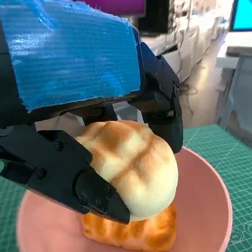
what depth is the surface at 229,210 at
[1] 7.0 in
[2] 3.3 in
1

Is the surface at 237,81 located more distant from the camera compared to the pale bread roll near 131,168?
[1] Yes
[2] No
1

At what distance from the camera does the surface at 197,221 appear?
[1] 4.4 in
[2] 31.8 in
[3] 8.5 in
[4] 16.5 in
3

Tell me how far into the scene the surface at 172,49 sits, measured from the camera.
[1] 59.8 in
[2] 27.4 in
1

